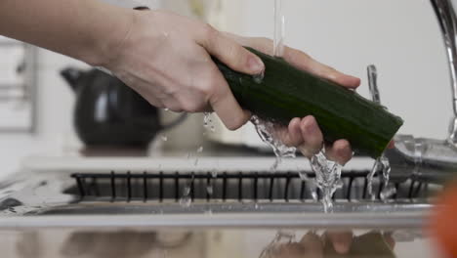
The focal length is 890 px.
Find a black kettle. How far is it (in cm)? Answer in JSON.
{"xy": [111, 111], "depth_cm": 144.0}
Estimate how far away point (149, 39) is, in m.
0.727
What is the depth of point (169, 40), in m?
0.725
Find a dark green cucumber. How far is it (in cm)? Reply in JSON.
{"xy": [313, 101], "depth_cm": 73.6}
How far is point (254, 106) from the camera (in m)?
0.746
